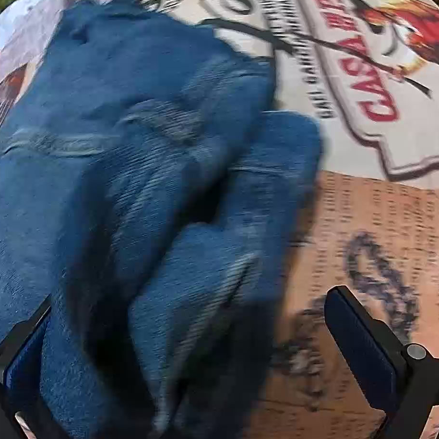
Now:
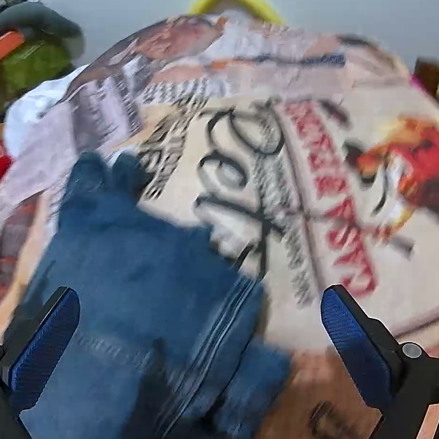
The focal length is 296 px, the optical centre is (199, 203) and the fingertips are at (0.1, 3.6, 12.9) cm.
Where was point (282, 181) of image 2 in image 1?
[290, 13]
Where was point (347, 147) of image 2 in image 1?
out of view
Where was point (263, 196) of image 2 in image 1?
[270, 19]
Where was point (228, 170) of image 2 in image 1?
[233, 2]
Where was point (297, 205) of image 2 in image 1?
[306, 33]
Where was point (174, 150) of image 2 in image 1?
out of view
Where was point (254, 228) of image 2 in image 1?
[263, 42]
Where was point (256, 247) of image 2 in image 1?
[266, 60]
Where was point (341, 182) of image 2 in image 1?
[351, 21]
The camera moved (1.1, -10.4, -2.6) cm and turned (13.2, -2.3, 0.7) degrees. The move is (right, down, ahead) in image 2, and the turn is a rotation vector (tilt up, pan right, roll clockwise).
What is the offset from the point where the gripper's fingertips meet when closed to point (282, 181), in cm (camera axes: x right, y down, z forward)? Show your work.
In image 1: (290, 13)
Lens distortion: too large to triangulate
Depth by eye ≈ 28.4 cm
Right of the camera ≈ 8.2 cm
Down from the camera ≈ -2.1 cm
From the fingertips = (right, down, depth) - fingertips = (8.2, -2.1, 28.4) - (0.1, 3.6, 12.9) = (8.1, -5.7, 15.5) cm
Between the fingers? no
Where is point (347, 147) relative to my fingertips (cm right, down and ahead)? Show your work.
In image 1: out of view, so can't triangulate
Depth by eye ≈ 30.3 cm
Right of the camera ≈ 16.9 cm
Down from the camera ≈ -6.4 cm
From the fingertips = (right, down, depth) - fingertips = (16.9, -6.4, 30.3) - (0.1, 3.6, 12.9) = (16.8, -10.0, 17.4) cm
Between the fingers? no
